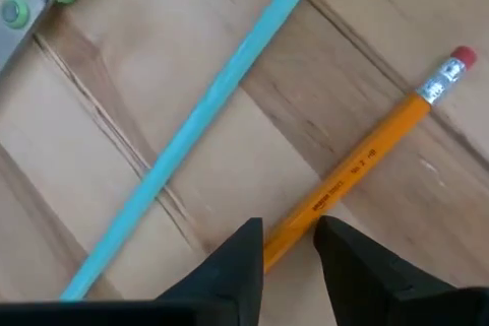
1. To tap the green-handled scissors at pixel (24, 6) on the edge farthest from the gripper, which edge should the gripper aim for, right or left as seen by the camera?
[A] right
[B] left
[B] left
2. To tow the green-handled scissors at pixel (24, 6) over to the orange pencil at pixel (411, 111), which way should the robot drag it, left or right?
[A] right
[B] left
[A] right
3. If the arm picks up the light blue pencil at pixel (276, 14) and sets it down on the orange pencil at pixel (411, 111), is its sideways motion in the image leftward?
[A] yes
[B] no
[B] no
